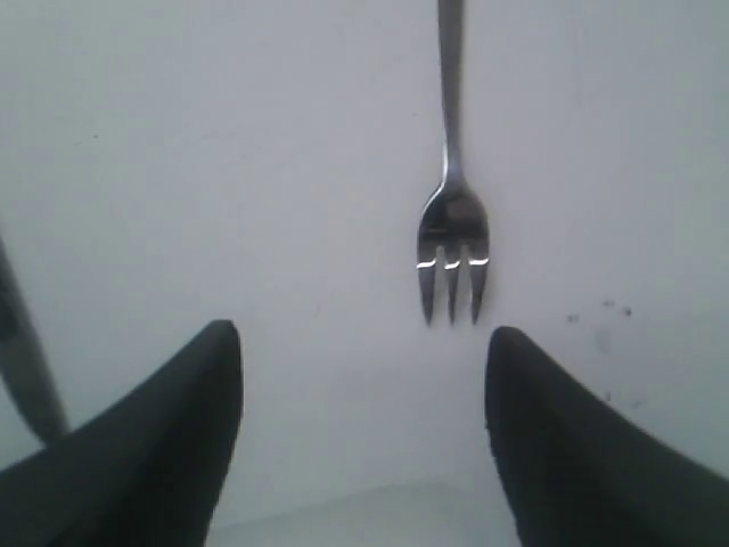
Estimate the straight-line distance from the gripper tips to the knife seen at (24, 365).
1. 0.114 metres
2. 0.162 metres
2. 0.162 metres
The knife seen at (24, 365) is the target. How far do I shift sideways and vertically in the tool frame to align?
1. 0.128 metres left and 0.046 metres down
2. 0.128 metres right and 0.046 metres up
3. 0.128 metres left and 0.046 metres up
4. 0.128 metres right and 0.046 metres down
1. 0.128 metres left and 0.046 metres down
